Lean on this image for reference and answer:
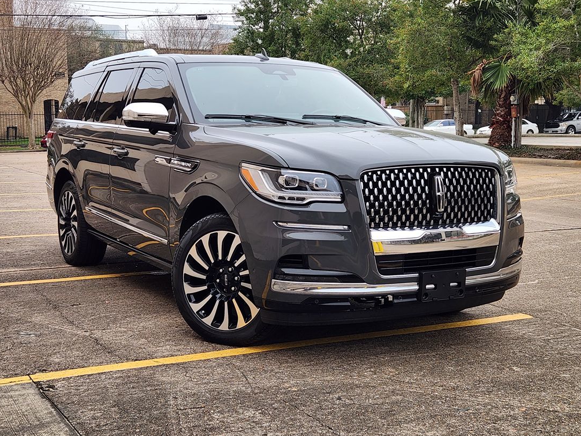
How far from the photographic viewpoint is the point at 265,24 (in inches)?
1720

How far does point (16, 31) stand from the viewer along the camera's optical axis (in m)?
37.6

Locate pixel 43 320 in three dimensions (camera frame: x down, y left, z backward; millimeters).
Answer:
(755, 1817, -5427)

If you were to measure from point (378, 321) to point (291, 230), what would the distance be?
81 centimetres

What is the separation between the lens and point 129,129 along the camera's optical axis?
5977 mm

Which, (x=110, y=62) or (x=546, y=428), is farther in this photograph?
(x=110, y=62)

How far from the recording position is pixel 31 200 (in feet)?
45.1

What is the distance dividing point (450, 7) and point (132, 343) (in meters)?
25.8

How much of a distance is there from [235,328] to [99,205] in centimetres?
246

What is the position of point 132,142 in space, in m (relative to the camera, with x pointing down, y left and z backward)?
(-0.61, 1.26, -5.88)

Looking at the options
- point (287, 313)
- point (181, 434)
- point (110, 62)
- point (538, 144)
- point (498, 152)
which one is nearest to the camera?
point (181, 434)

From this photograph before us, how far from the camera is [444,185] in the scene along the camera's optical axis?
4.48m

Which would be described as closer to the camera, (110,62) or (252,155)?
(252,155)

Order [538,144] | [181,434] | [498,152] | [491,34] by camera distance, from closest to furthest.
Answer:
[181,434]
[498,152]
[491,34]
[538,144]

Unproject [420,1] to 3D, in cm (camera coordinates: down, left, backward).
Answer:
(-849, -508, -2894)

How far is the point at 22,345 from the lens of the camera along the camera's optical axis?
482cm

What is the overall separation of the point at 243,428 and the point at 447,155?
2.11 meters

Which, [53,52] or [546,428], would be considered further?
[53,52]

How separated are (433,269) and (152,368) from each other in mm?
1775

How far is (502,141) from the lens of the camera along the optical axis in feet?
90.6

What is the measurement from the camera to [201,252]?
479 centimetres

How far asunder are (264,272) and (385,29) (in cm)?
3402

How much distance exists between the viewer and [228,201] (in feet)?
15.0
